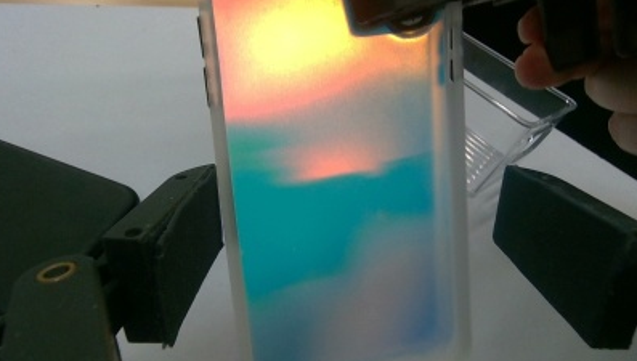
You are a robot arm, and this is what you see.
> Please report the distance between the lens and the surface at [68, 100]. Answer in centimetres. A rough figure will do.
23 centimetres
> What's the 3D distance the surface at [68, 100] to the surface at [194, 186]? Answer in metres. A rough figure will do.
0.21 metres
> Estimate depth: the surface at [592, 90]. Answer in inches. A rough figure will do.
5 inches
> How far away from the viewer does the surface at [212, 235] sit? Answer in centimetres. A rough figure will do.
9 centimetres
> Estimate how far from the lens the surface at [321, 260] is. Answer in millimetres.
88 millimetres
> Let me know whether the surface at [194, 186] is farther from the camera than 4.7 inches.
no
